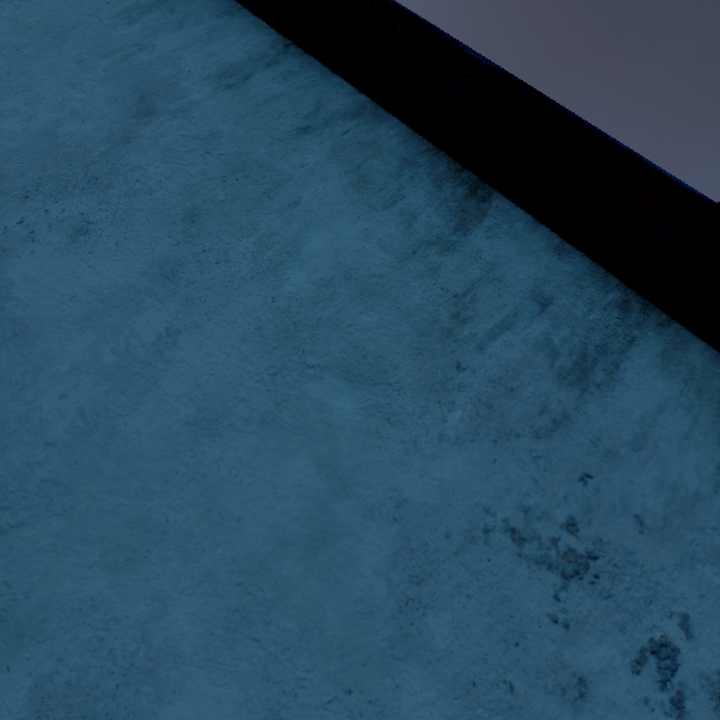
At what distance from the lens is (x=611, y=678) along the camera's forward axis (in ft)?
2.07

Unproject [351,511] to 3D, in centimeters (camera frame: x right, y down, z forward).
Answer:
(-1, 28, 71)

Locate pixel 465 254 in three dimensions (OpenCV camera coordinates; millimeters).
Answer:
(253, -253, 912)

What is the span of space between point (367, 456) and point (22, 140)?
3.96ft

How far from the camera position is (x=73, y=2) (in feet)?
3.97

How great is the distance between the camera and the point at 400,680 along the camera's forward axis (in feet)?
2.05

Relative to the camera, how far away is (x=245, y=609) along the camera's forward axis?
0.65m

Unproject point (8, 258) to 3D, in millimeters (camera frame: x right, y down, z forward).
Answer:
(-802, -233, 880)

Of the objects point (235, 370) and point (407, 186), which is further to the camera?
point (407, 186)

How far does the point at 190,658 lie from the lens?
629 mm

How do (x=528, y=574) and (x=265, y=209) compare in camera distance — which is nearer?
(x=528, y=574)

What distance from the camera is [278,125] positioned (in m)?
1.04

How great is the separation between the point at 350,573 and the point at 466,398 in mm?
396

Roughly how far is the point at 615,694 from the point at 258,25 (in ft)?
6.06

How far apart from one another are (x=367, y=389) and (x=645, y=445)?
0.57 meters

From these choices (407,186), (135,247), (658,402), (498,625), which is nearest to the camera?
(498,625)

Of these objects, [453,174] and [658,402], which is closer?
[658,402]

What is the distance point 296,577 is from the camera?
671mm

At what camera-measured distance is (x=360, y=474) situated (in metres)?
0.73

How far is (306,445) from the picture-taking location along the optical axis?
2.46 feet

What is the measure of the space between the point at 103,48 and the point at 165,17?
221 mm

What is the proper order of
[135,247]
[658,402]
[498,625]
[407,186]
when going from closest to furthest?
1. [498,625]
2. [658,402]
3. [135,247]
4. [407,186]

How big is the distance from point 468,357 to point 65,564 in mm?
840
